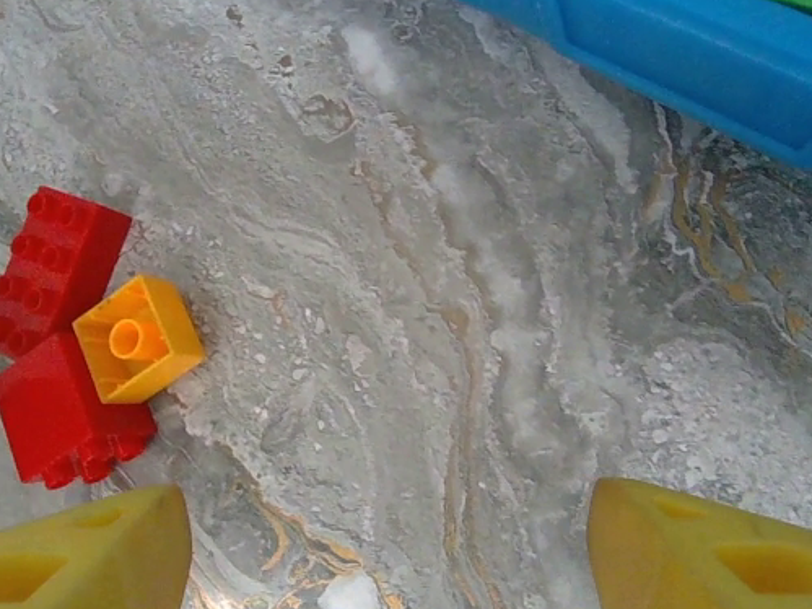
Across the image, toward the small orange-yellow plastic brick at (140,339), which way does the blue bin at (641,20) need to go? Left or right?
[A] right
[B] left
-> [B]
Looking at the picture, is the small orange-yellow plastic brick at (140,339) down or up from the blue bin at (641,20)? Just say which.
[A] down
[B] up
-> [A]
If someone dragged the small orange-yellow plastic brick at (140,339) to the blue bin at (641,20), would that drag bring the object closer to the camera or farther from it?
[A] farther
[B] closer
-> [B]
